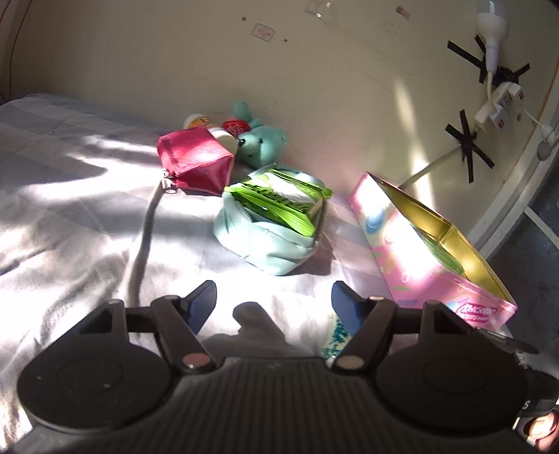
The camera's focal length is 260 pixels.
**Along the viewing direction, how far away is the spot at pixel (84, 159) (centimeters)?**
around 23.2 cm

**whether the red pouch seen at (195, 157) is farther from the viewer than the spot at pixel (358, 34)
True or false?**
false

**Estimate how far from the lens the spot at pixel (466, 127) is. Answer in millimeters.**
around 440 mm

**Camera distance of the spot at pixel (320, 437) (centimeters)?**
around 3.8 cm

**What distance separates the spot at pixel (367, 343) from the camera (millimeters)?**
around 70 mm

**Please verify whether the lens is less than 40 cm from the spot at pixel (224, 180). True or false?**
true

